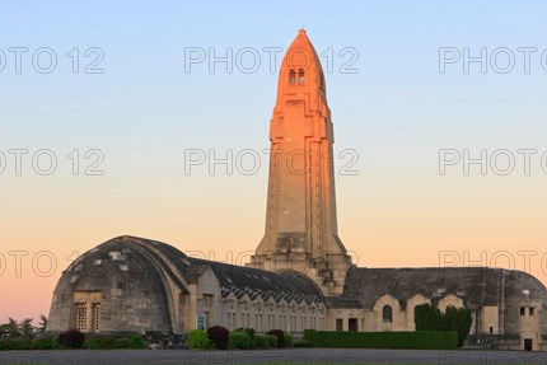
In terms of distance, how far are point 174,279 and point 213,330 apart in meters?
9.04

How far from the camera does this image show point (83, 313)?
7116 cm

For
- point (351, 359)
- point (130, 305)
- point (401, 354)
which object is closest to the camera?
point (351, 359)

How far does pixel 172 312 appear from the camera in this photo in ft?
239

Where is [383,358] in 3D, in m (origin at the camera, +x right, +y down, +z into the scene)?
(5.34, 8.52, 51.36)

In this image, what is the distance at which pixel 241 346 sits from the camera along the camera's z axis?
67.0 meters

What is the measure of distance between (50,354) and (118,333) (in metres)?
18.4

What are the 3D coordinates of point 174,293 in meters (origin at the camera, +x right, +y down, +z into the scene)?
(-6.76, 7.60, 73.11)

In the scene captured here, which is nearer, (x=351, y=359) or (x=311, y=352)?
(x=351, y=359)

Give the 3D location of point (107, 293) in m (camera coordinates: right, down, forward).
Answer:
(-10.93, 7.30, 70.37)

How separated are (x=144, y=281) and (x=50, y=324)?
7121 millimetres

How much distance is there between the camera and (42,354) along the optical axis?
50631 mm

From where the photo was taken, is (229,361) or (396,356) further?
(396,356)

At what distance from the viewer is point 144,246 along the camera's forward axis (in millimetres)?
75795

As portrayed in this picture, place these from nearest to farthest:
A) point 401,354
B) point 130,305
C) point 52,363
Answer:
1. point 52,363
2. point 401,354
3. point 130,305

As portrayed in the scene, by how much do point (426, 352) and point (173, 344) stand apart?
17136 mm

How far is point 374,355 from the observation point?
5567 cm

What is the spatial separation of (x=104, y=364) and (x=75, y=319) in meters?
31.9

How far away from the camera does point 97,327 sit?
70.3 meters

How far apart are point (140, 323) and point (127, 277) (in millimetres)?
3364

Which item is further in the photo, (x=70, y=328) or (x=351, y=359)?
(x=70, y=328)

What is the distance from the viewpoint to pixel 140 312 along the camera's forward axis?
70472mm

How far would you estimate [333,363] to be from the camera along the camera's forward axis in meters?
43.9
